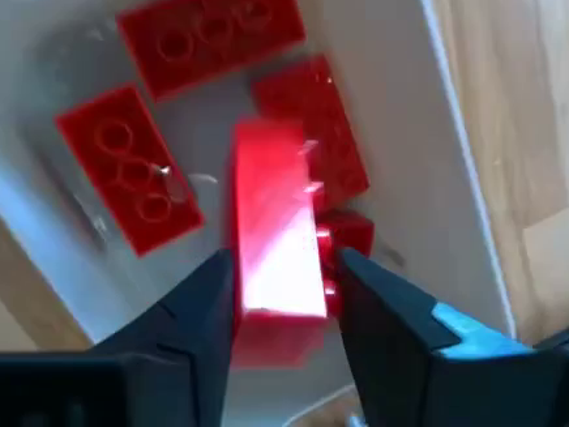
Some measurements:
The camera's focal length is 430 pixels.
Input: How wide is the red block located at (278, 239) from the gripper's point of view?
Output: 0.8in
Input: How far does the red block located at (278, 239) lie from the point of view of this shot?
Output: 4.1in
